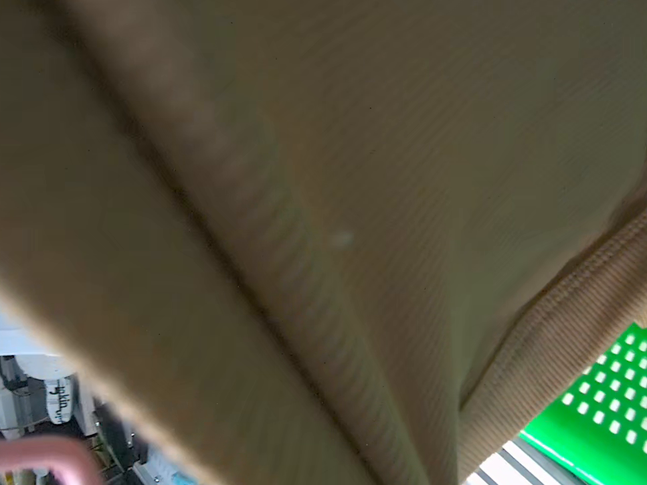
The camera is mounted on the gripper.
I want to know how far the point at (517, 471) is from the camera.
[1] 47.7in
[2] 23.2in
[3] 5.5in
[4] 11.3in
[4] 11.3in
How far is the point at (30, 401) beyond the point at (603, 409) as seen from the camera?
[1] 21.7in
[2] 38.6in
[2] 38.6in
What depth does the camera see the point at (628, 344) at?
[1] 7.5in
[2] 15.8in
[1] 7.5in
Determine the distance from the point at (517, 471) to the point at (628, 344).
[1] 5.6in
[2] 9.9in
[1] 5.6in
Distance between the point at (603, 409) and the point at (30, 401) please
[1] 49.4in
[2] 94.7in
[1] 49.4in
